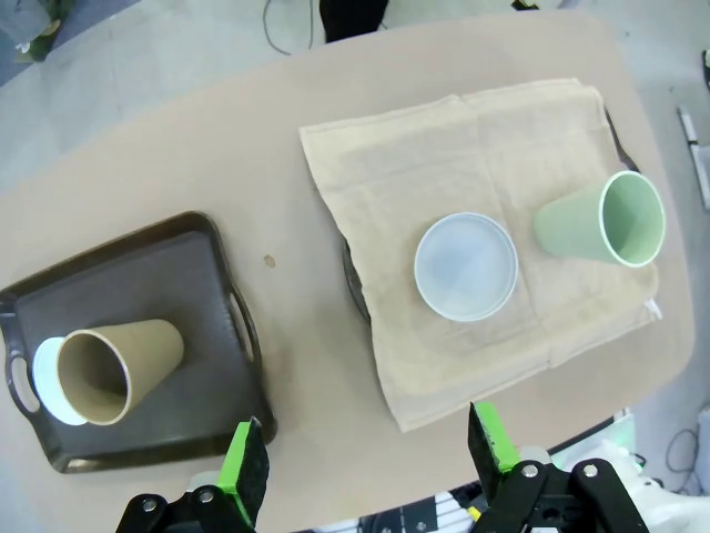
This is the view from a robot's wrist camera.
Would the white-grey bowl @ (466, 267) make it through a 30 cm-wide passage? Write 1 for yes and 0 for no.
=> 1
